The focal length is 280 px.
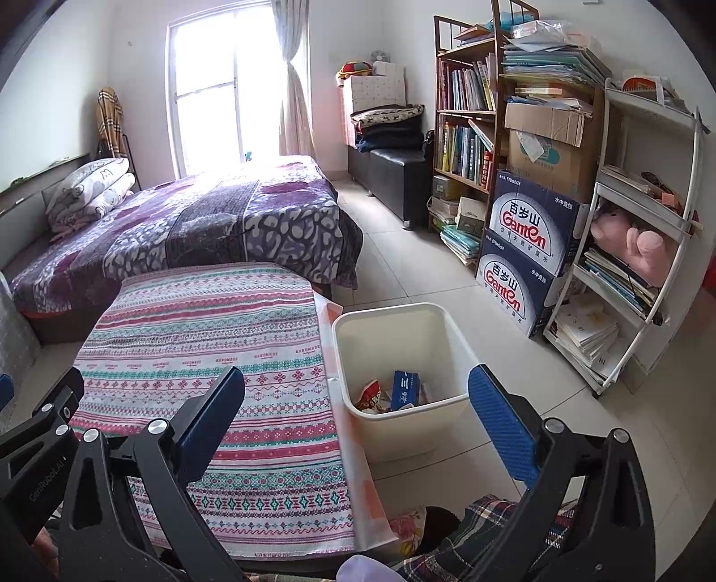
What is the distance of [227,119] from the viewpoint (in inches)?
81.92

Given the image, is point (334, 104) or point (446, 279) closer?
point (446, 279)

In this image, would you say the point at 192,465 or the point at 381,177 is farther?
the point at 381,177

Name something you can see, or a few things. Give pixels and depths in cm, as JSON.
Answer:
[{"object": "white bin", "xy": [394, 430], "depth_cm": 37.2}, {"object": "trash", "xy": [405, 391], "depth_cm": 57.3}]

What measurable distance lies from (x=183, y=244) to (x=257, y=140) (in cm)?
217.3

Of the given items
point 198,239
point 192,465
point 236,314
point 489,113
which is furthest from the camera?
point 489,113

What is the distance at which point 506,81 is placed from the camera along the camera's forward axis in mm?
627

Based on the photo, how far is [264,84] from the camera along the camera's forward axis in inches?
77.57

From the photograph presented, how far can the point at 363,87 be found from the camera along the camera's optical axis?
5.604 feet

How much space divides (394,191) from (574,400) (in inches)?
51.65

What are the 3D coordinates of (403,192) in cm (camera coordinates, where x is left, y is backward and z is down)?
(-23.3, -133.7, -51.3)

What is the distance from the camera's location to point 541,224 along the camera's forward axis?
670mm

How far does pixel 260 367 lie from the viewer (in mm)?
403

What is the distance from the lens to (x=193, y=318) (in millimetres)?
494

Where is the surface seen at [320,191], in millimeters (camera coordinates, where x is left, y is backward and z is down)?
(131, -900, -348)

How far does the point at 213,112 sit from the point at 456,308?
2745mm

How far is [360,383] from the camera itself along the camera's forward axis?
1.984 feet

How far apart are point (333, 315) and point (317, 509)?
0.357m
